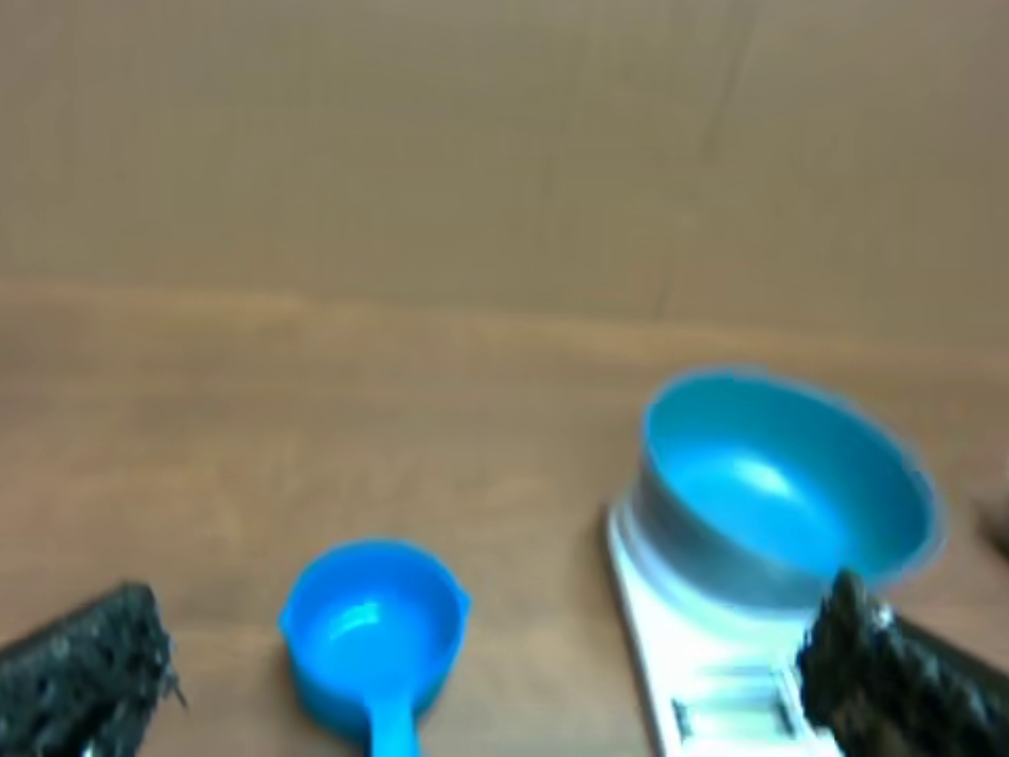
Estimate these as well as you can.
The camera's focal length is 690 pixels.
Check whether the bowl @ [785, 495] measures more than 3 in from side to side. Yep.
Order the bowl @ [785, 495] and the white scale @ [715, 652] by distance to the camera: which is closest? white scale
Distance from the blue plastic handled scoop @ [379, 602] to the bowl @ [785, 495], in inches? 10.9
